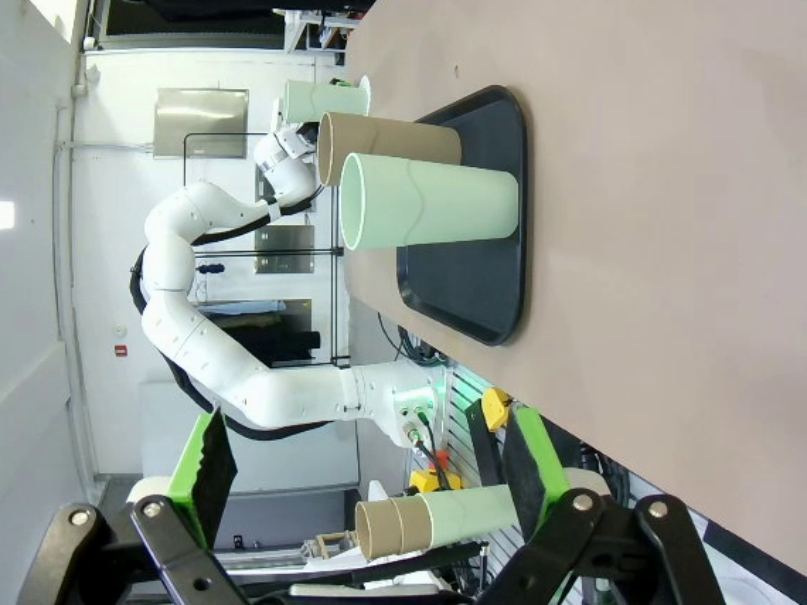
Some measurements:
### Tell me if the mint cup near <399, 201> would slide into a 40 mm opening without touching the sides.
No

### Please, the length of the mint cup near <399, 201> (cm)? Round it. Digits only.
17

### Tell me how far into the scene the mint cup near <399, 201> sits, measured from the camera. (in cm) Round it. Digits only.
42

